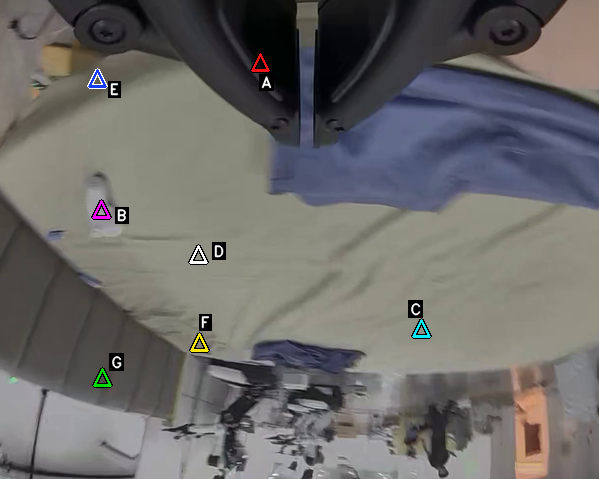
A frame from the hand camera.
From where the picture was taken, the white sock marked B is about 40.9 centimeters away.
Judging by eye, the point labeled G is 68.9 centimeters from the camera.
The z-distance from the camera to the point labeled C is 66.3 centimeters.
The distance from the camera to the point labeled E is 28.6 centimeters.
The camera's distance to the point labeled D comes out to 50.9 centimeters.
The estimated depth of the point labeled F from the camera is 102.0 centimeters.
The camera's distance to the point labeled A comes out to 6.9 centimeters.
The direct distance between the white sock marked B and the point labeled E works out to 22.4 centimeters.
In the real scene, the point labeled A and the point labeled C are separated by 73.7 centimeters, point to point.
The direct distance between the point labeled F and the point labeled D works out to 67.4 centimeters.
